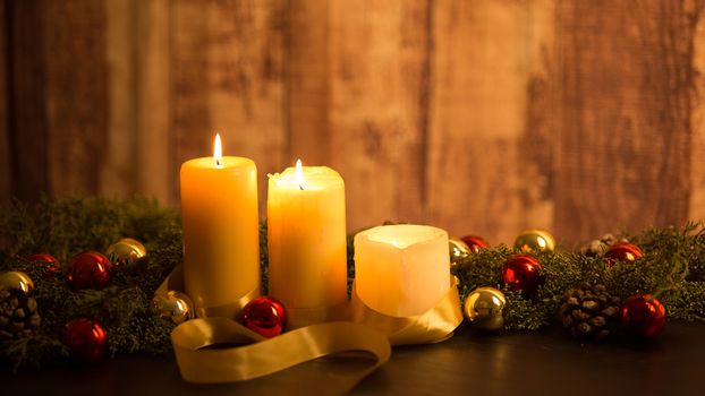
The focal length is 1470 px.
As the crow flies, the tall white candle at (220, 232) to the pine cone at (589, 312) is 0.32 m.
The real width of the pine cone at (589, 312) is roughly 0.05 m.
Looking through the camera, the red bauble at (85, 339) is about 1.21 m away.
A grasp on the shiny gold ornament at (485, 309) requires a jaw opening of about 0.04 m.
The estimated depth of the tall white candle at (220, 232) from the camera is 1.26 m.
